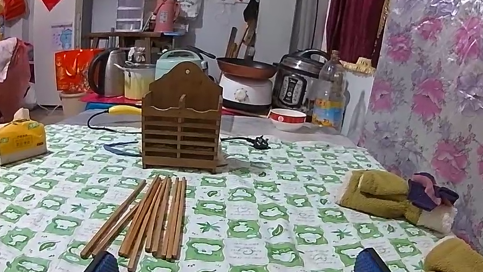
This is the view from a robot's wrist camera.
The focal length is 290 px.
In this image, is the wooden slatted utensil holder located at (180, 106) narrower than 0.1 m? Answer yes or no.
No
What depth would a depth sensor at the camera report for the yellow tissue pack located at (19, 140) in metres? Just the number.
0.458
